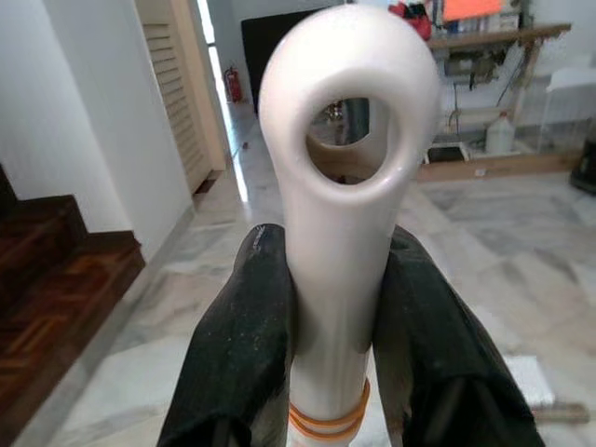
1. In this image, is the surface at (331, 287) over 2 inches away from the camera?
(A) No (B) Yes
B
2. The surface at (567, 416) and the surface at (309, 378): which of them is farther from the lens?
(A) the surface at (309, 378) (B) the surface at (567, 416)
B
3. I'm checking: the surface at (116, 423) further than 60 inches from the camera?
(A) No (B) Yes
A
